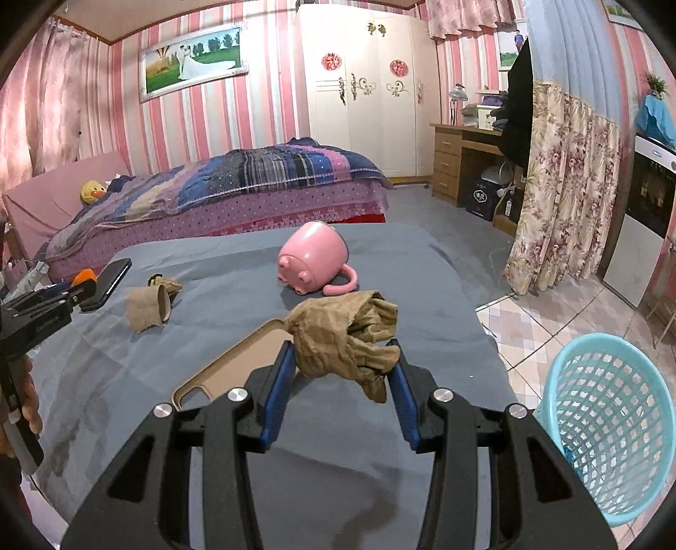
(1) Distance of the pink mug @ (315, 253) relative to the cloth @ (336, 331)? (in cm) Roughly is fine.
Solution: approx. 22cm
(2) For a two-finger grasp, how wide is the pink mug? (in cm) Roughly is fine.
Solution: approx. 9cm
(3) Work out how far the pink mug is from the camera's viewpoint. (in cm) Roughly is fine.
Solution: approx. 31cm
